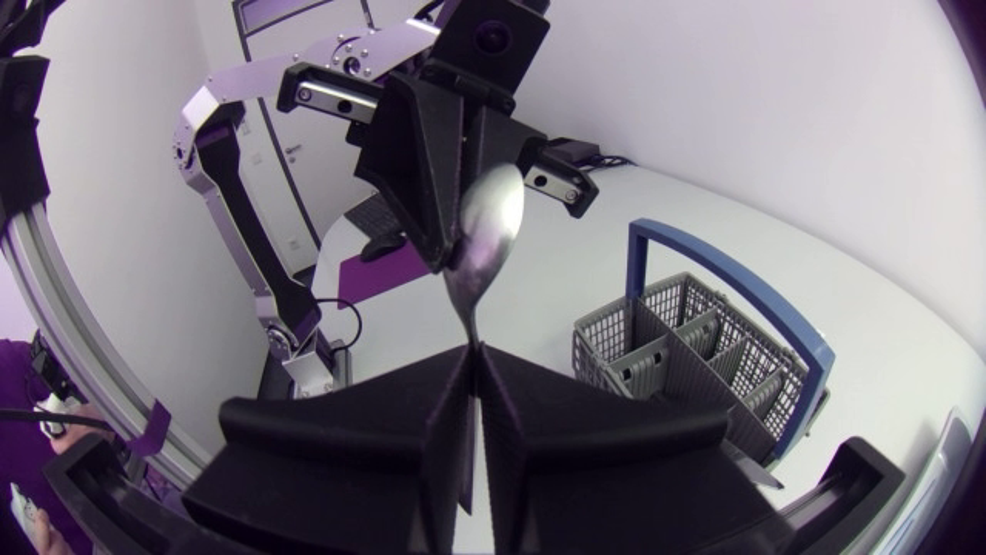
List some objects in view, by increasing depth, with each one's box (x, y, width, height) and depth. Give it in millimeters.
purple mat: [339, 242, 91, 62]; 784 mm
black computer mouse: [359, 233, 48, 29]; 857 mm
black keyboard: [345, 194, 57, 45]; 1142 mm

